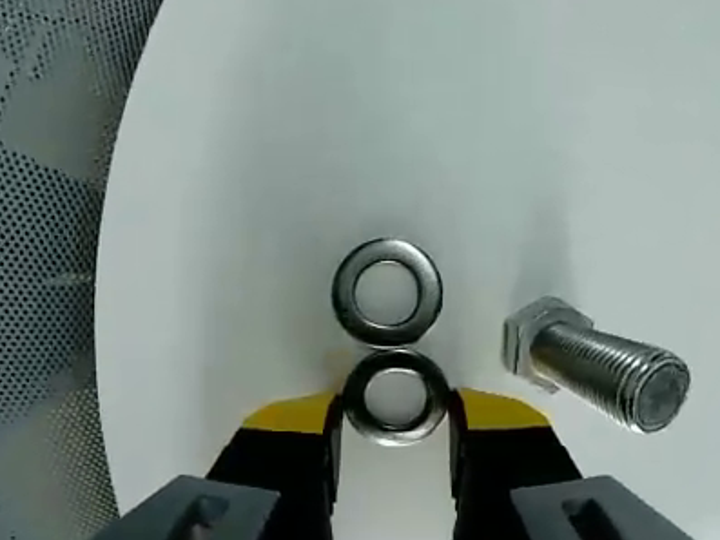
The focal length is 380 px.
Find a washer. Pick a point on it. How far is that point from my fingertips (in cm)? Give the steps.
Where the fingertips would meet: at (409, 381), depth ≈ 12.8 cm
Washer: at (381, 250), depth ≈ 12.9 cm
Ahead = object depth − fingertip depth = 12.9 − 12.8 = 0.1 cm
Right of the fingertips ≈ -1.0 cm
Down from the fingertips ≈ -4.7 cm
Distance = √(ahead² + right² + down²) = √(0.1² + (-1.0)² + (-4.7)²) = 4.8 cm
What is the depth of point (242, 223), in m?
0.131
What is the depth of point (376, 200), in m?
0.132
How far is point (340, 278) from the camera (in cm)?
12.8
